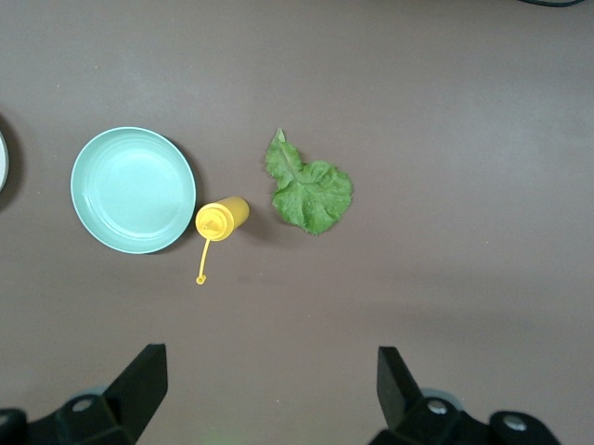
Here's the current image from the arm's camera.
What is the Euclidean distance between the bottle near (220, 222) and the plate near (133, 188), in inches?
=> 9.2 in.
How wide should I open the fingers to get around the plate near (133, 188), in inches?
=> 7.8 in.
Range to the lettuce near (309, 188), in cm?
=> 56.0 cm.
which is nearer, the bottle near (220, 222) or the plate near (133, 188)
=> The bottle.
